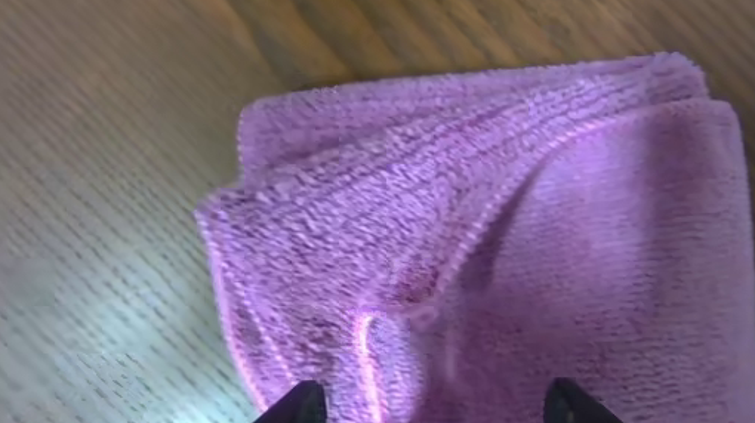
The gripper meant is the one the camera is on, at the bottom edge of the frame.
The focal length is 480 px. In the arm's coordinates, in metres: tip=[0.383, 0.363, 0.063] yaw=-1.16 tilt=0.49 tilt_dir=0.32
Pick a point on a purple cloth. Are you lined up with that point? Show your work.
Purple cloth: pixel (478, 232)
Spot straight below the gripper: (423, 381)
Offset right in the image ≈ 0.015 m
Offset up in the image ≈ 0.038 m
Image right, in the arm's axes = (cos(yaw), sin(yaw)) = (cos(-1.16), sin(-1.16)) = (0.399, -0.917)
Image up, in the arm's axes = (-sin(yaw), cos(yaw)) = (0.917, 0.399)
Move = offset right × image right + offset up × image up = 0.015 × (0.399, -0.917) + 0.038 × (0.917, 0.399) = (0.041, 0.001) m
Goal = tip + move = (0.383, 0.363) + (0.041, 0.001) = (0.424, 0.364) m
Length of the move = √(0.041² + 0.001²) = 0.041 m
Lined up (within 0.02 m)? 0.041 ≥ 0.02, so no
